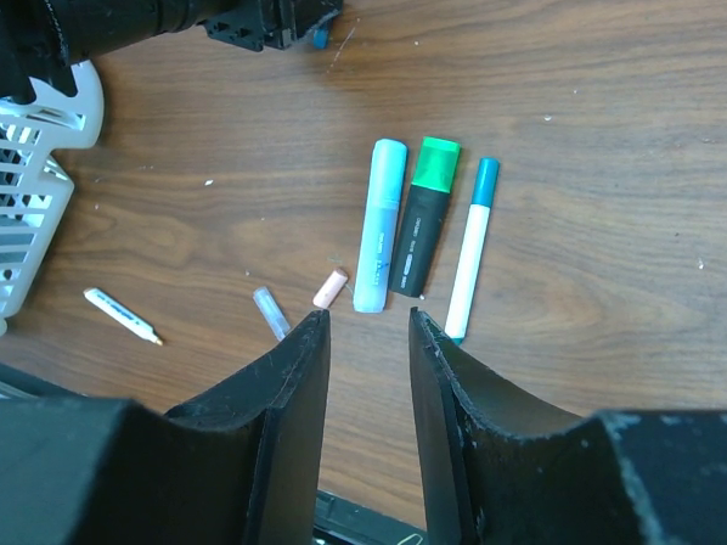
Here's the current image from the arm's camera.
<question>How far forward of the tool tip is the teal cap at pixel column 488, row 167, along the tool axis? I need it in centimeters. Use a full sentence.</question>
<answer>Only counting the approach direction, the teal cap at pixel column 488, row 167 is forward of the fingertip plane by 15.5 centimeters.</answer>
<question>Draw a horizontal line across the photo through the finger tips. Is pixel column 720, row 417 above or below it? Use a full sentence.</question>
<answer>Pixel column 720, row 417 appears below the finger tips in the photo.</answer>
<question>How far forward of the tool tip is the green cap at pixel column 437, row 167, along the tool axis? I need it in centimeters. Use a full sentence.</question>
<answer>Only counting the approach direction, the green cap at pixel column 437, row 167 is forward of the fingertip plane by 16.0 centimeters.</answer>
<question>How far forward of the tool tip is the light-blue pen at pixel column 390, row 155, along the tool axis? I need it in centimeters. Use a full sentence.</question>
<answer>Only counting the approach direction, the light-blue pen at pixel column 390, row 155 is forward of the fingertip plane by 17.6 centimeters.</answer>
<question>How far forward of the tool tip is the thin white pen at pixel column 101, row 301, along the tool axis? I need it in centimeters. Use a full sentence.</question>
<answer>Only counting the approach direction, the thin white pen at pixel column 101, row 301 is forward of the fingertip plane by 18.2 centimeters.</answer>
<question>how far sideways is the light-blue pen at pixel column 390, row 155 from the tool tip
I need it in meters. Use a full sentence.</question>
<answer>Relative to the jaws, the side-to-side position of the light-blue pen at pixel column 390, row 155 is 0.014 meters to the right.</answer>
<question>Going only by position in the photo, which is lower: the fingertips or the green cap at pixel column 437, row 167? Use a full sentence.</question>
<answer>In the photo, the fingertips appear lower than the green cap at pixel column 437, row 167.</answer>
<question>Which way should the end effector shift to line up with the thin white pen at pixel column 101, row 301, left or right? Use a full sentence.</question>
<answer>To bring the tool in line with the thin white pen at pixel column 101, row 301, nudge it left.</answer>
